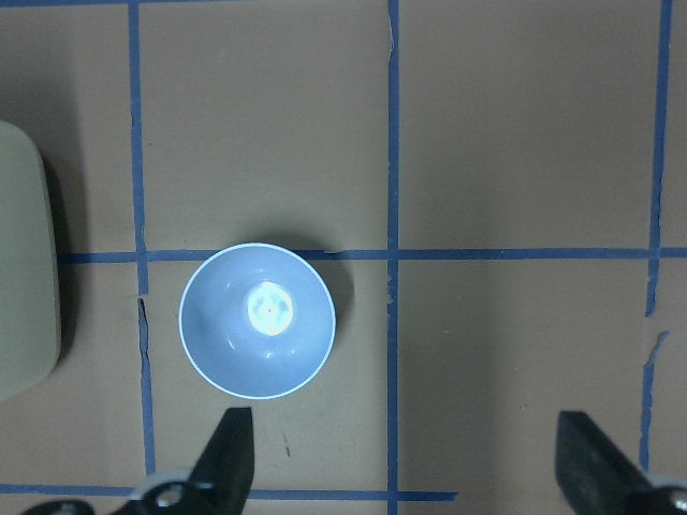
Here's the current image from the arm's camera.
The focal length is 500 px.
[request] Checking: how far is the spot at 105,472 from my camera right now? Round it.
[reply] Depth: 48 centimetres.
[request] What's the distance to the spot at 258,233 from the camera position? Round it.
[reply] The depth is 44 centimetres.
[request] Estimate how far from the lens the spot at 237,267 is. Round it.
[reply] Approximately 42 centimetres.
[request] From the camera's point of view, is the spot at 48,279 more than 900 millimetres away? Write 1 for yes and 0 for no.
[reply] 0
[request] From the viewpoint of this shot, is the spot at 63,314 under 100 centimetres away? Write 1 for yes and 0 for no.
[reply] 1
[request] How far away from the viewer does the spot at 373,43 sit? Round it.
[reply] I'd say 41 centimetres.
